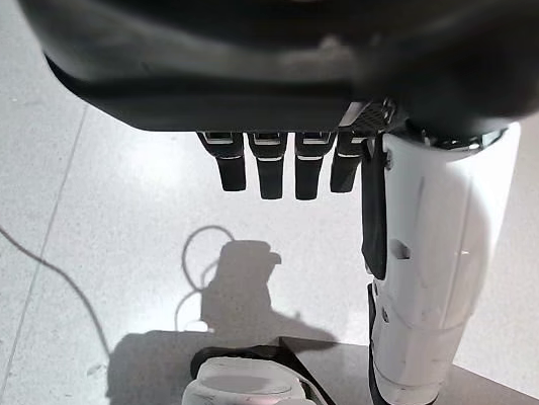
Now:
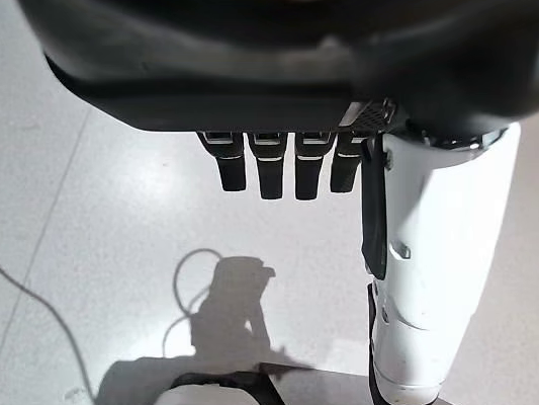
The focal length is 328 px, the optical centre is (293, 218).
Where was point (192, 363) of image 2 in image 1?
[212, 338]
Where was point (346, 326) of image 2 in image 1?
[364, 299]
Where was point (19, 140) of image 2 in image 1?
[24, 116]
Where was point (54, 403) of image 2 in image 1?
[76, 379]
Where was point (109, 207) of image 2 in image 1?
[120, 183]
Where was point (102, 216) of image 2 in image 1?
[113, 193]
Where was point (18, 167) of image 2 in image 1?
[25, 145]
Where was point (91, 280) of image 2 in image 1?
[106, 258]
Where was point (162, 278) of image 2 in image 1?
[177, 255]
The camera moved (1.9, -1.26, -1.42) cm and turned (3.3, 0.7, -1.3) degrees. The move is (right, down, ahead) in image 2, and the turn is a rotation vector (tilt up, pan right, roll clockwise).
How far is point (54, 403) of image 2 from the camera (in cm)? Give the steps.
Same point in image 1: (76, 379)
Lens distortion: small
With the camera's turn undone = (76, 379) rotated by (-3.3, -0.7, 1.3) degrees = (59, 399)
Disparity in x = 59 - 54 = 5 px, too small to triangulate
Depth by eye ≈ 44.0 cm
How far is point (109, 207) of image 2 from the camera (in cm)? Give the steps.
Same point in image 1: (120, 183)
Lens distortion: small
With the camera's turn undone = (120, 183) rotated by (-3.3, -0.7, 1.3) degrees = (116, 198)
Disparity in y = 198 - 207 = -9 px, too small to triangulate
Depth by eye ≈ 54.4 cm
